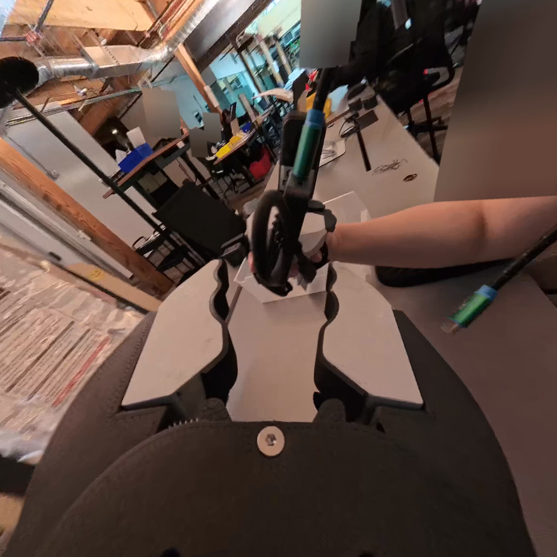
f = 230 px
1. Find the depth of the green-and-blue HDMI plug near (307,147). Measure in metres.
roughly 0.127 m
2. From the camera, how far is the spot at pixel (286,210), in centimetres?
roughly 12.2 cm
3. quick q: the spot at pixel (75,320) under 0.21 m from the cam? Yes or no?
no
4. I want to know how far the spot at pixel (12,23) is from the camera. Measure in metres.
roughly 2.537 m
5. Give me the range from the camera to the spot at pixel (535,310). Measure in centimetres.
roughly 29.1 cm
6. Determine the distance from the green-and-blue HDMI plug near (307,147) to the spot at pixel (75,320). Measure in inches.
roughly 18.7 in
